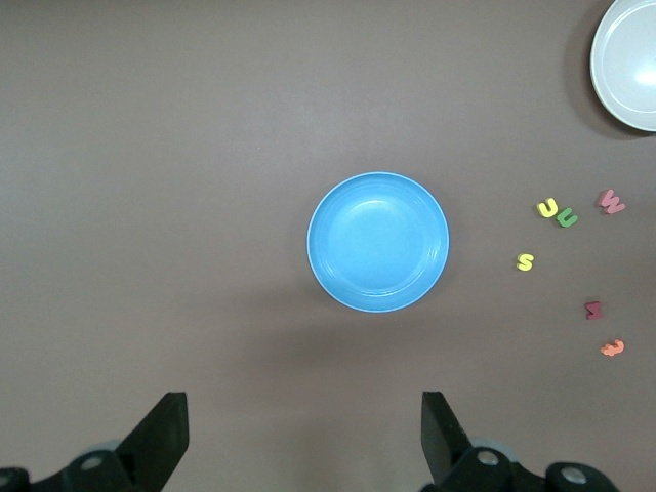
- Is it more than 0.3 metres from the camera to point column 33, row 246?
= Yes
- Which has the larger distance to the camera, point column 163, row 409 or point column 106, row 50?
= point column 106, row 50
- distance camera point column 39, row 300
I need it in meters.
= 0.594
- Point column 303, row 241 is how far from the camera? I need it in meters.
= 0.578
